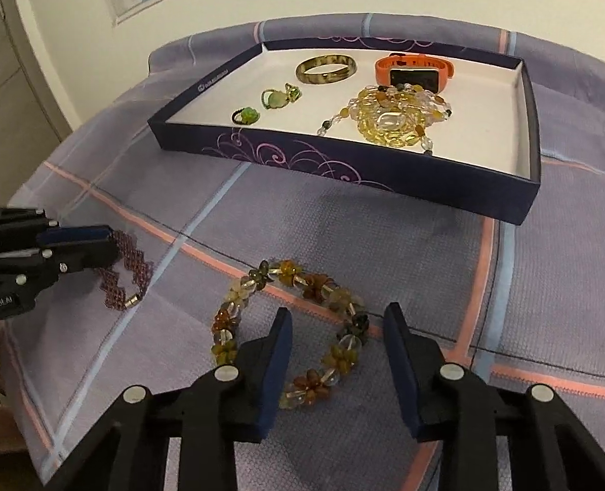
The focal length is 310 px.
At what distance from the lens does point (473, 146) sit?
0.576 feet

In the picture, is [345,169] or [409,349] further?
[345,169]

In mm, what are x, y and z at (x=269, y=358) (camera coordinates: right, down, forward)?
(-10, 33, 87)

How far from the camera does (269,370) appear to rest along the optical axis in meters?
0.084

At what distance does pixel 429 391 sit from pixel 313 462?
0.058 m

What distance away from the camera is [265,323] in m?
0.136

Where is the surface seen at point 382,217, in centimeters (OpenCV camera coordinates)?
(4.2, -1.5, 15.8)

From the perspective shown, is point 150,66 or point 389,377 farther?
point 150,66

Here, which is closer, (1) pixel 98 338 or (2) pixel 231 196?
(1) pixel 98 338

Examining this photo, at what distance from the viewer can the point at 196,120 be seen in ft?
0.900

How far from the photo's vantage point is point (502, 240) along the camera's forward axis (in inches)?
5.20

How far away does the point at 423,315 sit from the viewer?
122 mm

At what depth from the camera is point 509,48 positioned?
22.8 centimetres

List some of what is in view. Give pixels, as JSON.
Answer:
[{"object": "amber bracelet", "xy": [317, 286]}]

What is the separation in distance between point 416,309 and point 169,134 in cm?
23.3

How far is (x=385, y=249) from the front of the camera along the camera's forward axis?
0.146 m

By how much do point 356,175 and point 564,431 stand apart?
0.515ft

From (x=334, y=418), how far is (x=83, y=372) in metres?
0.146
